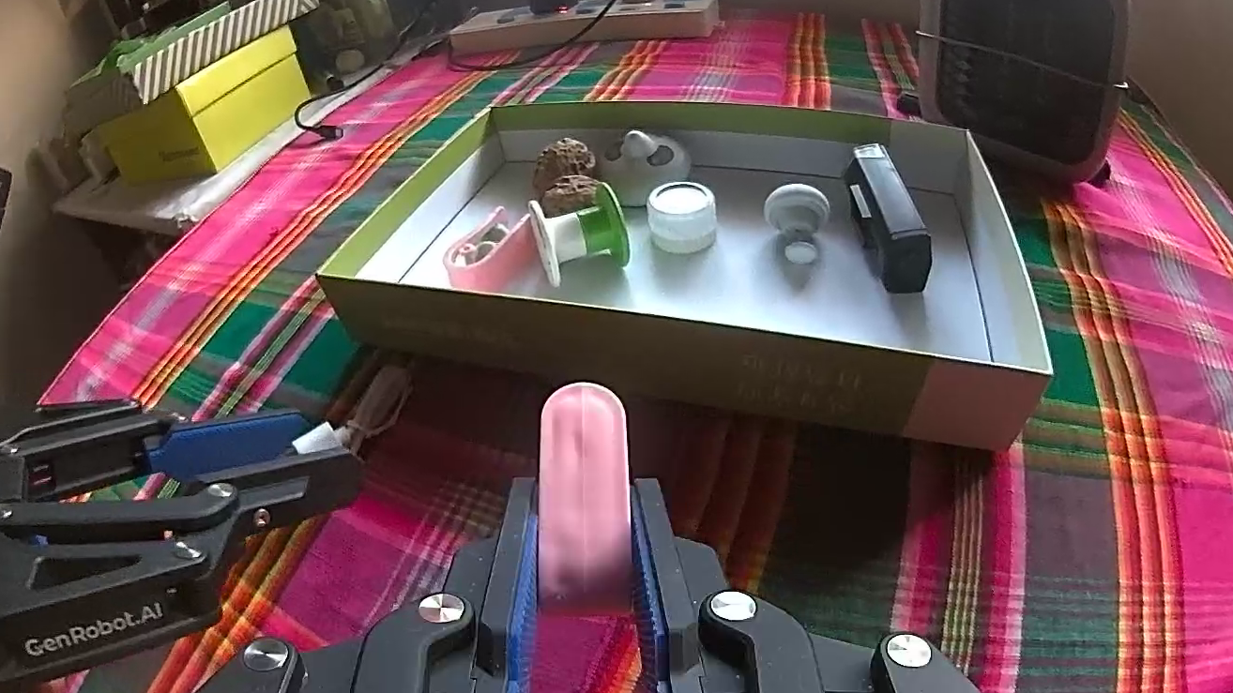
Is the pink clip @ (583,474) small enough across to fit a 3.9 centimeters opening?
A: No
B: Yes

B

Set the gripper width for the small white jar @ (681,218): how wide is it?
A: 4.6 centimeters
B: 2.7 centimeters

B

Which is farther away in this picture, the green-sided box @ (677,370) or the pink clip @ (583,474)?
A: the green-sided box
B: the pink clip

A

Estimate the distance that separates the dark heater @ (1024,42) and the green-sided box @ (677,370).
A: 5.6 centimeters
B: 9.1 centimeters
C: 24.1 centimeters
D: 14.8 centimeters

C

